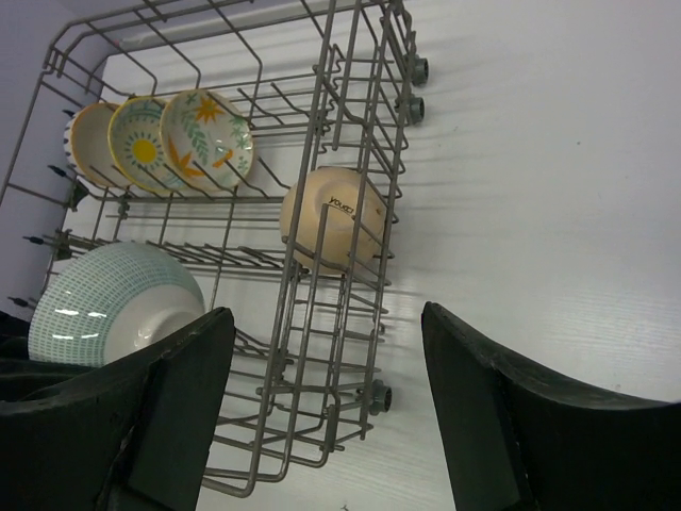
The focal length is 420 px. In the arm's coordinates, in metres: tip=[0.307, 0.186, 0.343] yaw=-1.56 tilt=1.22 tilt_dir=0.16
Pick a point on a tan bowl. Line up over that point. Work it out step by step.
Tan bowl: at (330, 185)
Where the gripper would land: (456, 364)
Error right in the image ≈ -0.079 m
Error up in the image ≈ 0.155 m
Image right, in the arm's axes = (cos(yaw), sin(yaw)) = (cos(-1.56), sin(-1.56)) = (0.011, -1.000)
Image up, in the arm's axes = (-sin(yaw), cos(yaw)) = (1.000, 0.011)
Move = error right × image right + error up × image up = -0.079 × (0.011, -1.000) + 0.155 × (1.000, 0.011) = (0.154, 0.081) m
Target = tip + move = (0.307, 0.186) + (0.154, 0.081) = (0.461, 0.267) m
Distance to move = √(0.154² + 0.081²) = 0.174 m
Lined up before the move (within 0.02 m)? 0.174 ≥ 0.02, so no
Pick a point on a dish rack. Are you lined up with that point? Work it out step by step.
Dish rack: at (320, 366)
Where the gripper would land: (456, 364)
Error right in the image ≈ -0.142 m
Error up in the image ≈ 0.003 m
Image right, in the arm's axes = (cos(yaw), sin(yaw)) = (cos(-1.56), sin(-1.56)) = (0.011, -1.000)
Image up, in the arm's axes = (-sin(yaw), cos(yaw)) = (1.000, 0.011)
Move = error right × image right + error up × image up = -0.142 × (0.011, -1.000) + 0.003 × (1.000, 0.011) = (0.001, 0.142) m
Target = tip + move = (0.307, 0.186) + (0.001, 0.142) = (0.308, 0.328) m
Distance to move = √(0.001² + 0.142²) = 0.142 m
Lined up (within 0.02 m)? 0.142 ≥ 0.02, so no
